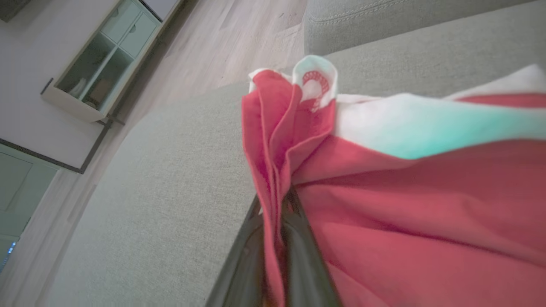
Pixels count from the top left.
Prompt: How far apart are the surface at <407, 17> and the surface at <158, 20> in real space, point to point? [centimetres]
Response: Approx. 227.8 centimetres.

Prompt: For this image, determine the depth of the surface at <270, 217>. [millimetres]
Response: Approx. 80 millimetres.

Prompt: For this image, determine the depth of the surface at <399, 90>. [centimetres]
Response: Approx. 15.6 centimetres.

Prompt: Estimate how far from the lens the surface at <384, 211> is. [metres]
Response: Approx. 0.106 metres.

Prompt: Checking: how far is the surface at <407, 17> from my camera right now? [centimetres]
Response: Approx. 27.5 centimetres.

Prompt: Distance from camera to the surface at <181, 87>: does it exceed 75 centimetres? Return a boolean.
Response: True

